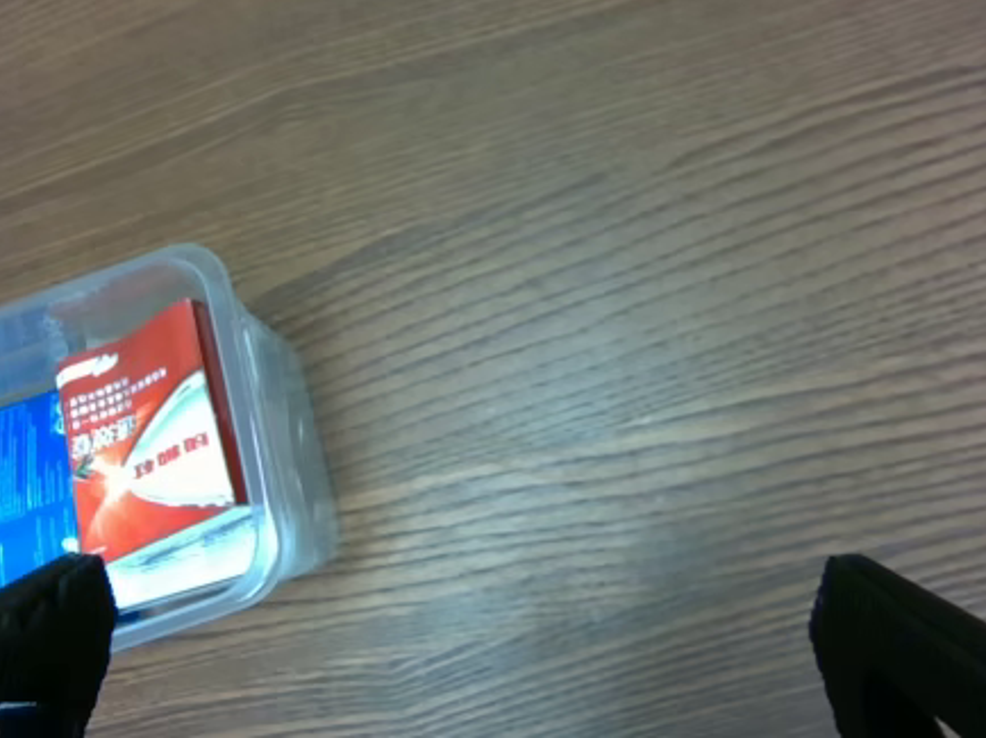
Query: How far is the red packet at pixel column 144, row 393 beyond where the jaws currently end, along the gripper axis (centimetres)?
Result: 18.0cm more.
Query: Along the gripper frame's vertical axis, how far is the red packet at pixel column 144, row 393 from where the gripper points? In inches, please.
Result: Move the gripper 2.9in down.
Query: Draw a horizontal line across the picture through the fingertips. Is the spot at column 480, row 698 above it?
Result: No.
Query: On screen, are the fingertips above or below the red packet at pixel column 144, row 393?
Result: The fingertips appear below the red packet at pixel column 144, row 393 in the image.
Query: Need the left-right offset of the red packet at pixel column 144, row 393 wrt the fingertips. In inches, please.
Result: Looks like 4.8in to the left.
